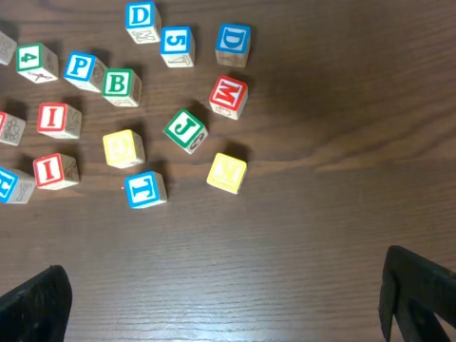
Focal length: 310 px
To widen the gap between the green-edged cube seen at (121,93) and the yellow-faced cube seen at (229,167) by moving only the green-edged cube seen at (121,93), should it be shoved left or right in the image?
left

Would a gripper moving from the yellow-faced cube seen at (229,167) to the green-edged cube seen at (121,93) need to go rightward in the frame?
no

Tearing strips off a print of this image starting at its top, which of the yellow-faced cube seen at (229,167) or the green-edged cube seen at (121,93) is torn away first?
the green-edged cube

